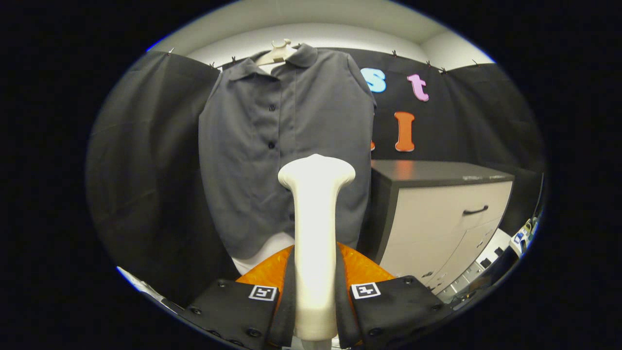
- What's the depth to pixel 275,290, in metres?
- about 0.064 metres
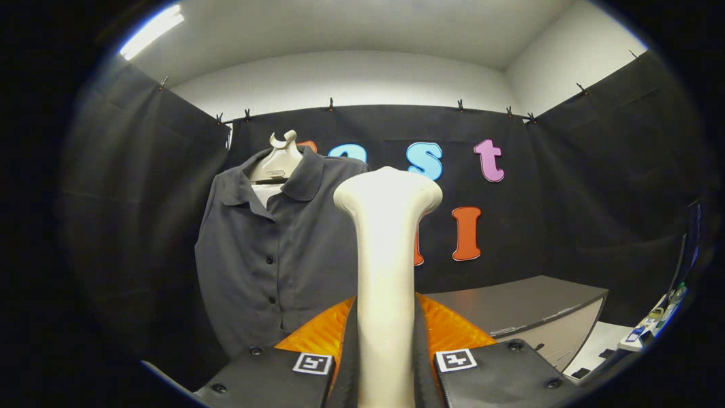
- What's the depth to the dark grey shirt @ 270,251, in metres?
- about 0.430 metres
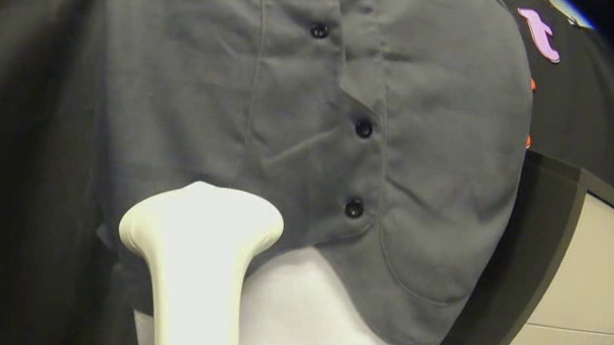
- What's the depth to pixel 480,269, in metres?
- about 0.285 metres
